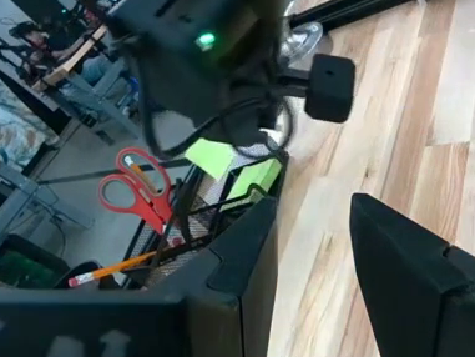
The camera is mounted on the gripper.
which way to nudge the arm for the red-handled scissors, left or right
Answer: Left.
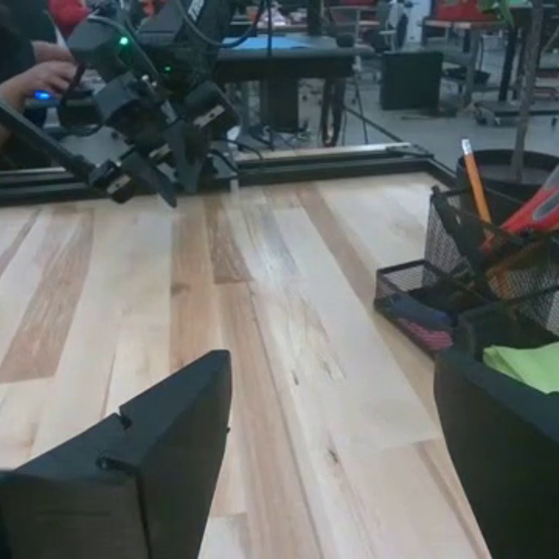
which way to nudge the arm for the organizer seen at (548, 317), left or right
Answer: Right.
